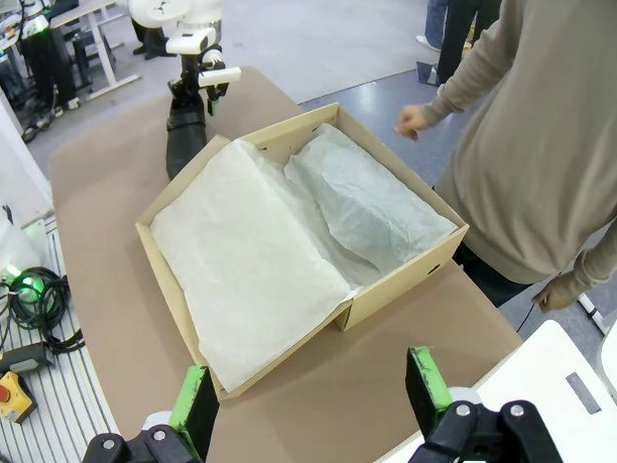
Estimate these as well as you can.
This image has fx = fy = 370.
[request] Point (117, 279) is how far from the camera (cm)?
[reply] Estimated at 59.0 cm.
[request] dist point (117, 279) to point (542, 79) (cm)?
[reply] About 73.3 cm, straight-line.
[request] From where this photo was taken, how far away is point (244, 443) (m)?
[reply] It's roughly 0.429 m from the lens.
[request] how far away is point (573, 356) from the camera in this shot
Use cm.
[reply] I'd estimate 35.3 cm.
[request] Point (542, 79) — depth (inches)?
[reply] Roughly 15.0 in from the viewpoint.
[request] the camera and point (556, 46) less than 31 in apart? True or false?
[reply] True.
